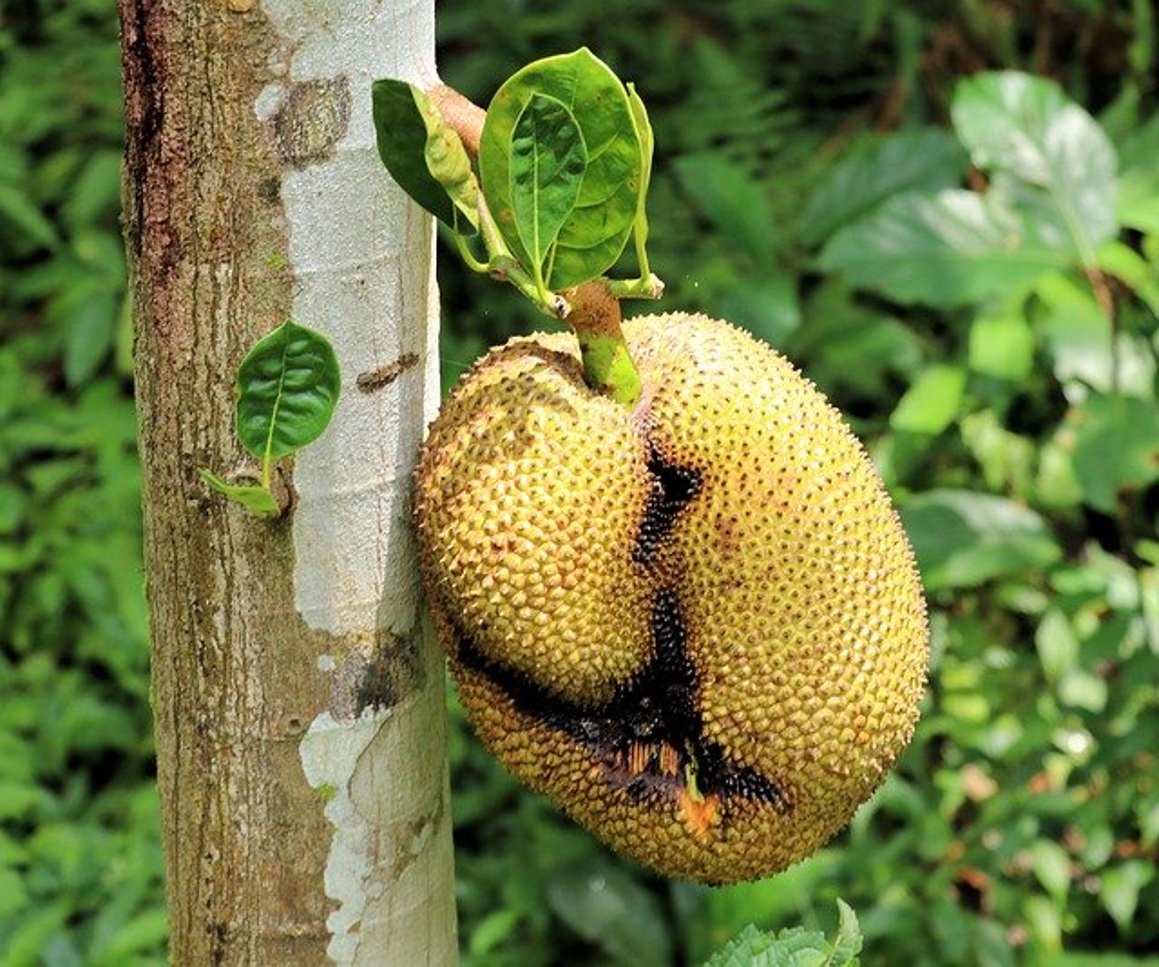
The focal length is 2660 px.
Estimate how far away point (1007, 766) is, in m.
2.139
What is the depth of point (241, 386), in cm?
114.2
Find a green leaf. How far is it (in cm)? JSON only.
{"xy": [938, 250], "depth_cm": 194.6}
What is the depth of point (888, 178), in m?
2.183
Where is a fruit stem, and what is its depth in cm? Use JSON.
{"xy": [587, 296], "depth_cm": 119.1}
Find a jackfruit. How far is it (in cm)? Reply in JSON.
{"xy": [670, 596], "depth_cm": 120.9}
